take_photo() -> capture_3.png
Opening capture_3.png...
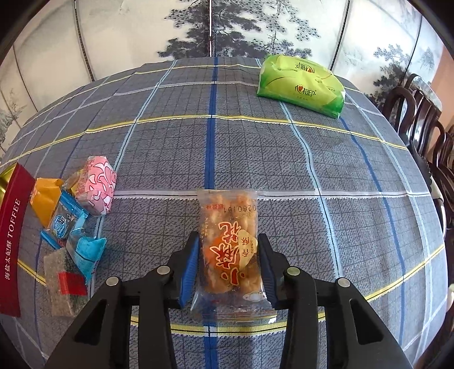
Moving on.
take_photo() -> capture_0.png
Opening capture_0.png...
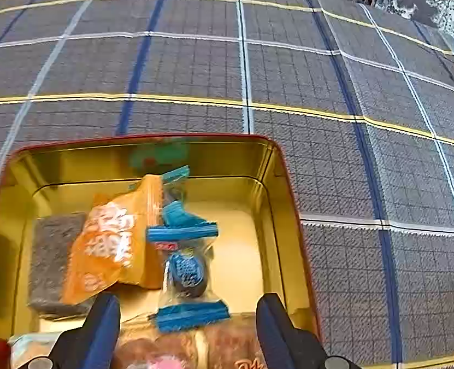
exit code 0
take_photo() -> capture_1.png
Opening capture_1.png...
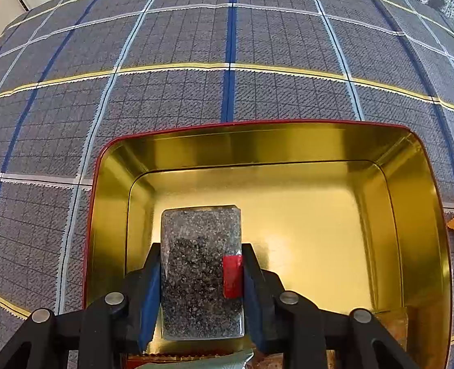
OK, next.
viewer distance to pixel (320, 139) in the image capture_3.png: 19 cm
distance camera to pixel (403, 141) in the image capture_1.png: 12 cm
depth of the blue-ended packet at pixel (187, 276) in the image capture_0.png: 18 cm
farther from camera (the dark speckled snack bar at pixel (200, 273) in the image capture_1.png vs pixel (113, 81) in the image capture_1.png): Pixel (113, 81) in the image capture_1.png
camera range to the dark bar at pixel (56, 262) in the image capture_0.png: 17 cm
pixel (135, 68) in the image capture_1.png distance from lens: 20 cm
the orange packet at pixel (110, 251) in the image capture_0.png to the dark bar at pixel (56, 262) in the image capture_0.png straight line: 4 cm
